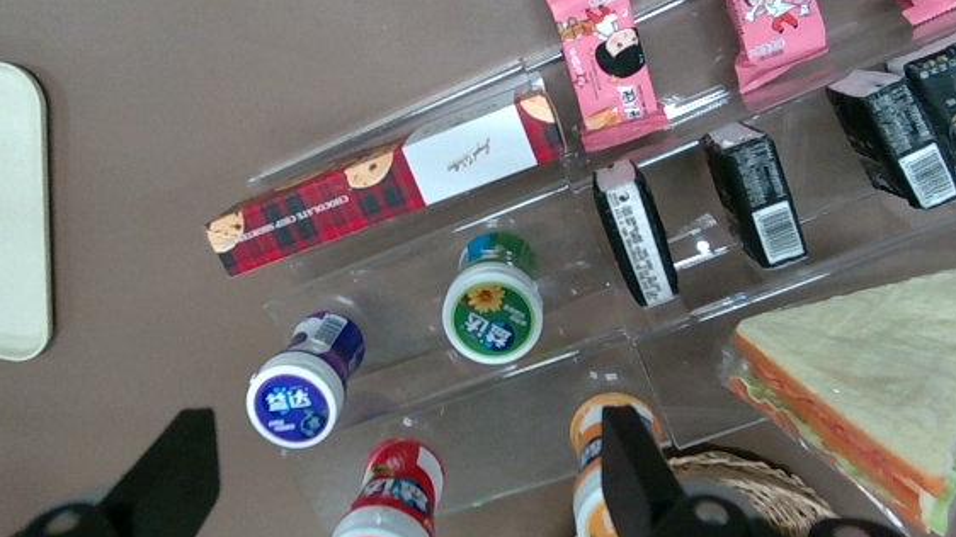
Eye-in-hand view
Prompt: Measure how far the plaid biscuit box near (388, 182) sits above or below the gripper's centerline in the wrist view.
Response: 2.4 cm up

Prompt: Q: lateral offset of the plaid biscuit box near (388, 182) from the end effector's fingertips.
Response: 3.4 cm left

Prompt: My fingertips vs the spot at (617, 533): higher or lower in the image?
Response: higher

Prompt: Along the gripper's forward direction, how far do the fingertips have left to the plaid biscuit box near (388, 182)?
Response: approx. 25.6 cm

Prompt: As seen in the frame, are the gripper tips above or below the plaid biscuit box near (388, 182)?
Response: below

